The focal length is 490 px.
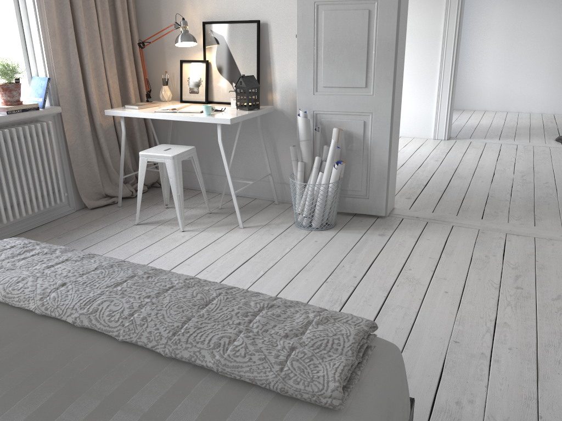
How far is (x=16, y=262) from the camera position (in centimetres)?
159

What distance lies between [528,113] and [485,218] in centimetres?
547

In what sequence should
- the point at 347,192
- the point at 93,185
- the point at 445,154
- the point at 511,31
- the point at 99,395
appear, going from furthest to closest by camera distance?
the point at 511,31, the point at 445,154, the point at 93,185, the point at 347,192, the point at 99,395

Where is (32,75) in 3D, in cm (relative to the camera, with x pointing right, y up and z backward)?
(-176, 95, -346)

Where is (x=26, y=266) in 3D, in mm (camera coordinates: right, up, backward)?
(-809, -184, -1545)

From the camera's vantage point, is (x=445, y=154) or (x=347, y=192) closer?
(x=347, y=192)

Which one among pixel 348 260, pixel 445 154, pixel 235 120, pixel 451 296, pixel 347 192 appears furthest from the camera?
pixel 445 154

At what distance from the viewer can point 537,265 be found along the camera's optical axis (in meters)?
2.84

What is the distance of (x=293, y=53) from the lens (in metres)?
3.55

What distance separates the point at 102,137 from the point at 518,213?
3215 millimetres

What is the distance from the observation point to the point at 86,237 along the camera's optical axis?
332 centimetres

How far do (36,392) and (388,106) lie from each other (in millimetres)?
2803

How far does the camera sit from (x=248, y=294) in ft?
4.62

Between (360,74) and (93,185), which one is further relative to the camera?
(93,185)

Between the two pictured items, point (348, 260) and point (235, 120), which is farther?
point (235, 120)

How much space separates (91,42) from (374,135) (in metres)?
2.21

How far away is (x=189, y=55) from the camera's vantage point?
155 inches

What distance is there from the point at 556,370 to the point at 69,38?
3526 millimetres

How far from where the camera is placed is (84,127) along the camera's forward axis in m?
3.66

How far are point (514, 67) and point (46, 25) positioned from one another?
286 inches

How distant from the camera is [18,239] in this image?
1841 millimetres

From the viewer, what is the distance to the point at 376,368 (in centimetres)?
117

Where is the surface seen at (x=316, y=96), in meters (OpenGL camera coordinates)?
(0.25, 0.79, -3.43)
